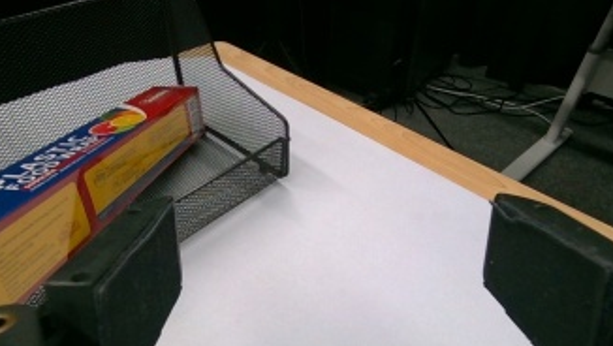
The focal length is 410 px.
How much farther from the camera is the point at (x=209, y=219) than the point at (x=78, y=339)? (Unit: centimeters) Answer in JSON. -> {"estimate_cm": 29.9}
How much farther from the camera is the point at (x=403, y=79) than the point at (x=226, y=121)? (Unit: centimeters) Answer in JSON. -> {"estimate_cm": 140.4}
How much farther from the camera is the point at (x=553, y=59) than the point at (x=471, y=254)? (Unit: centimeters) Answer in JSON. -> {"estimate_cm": 161.5}
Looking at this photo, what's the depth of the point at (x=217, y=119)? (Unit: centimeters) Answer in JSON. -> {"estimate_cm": 44.4}
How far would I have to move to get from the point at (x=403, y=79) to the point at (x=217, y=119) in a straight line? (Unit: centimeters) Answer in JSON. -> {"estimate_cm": 153.1}
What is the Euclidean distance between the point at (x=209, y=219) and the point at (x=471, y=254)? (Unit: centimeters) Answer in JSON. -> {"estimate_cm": 23.0}
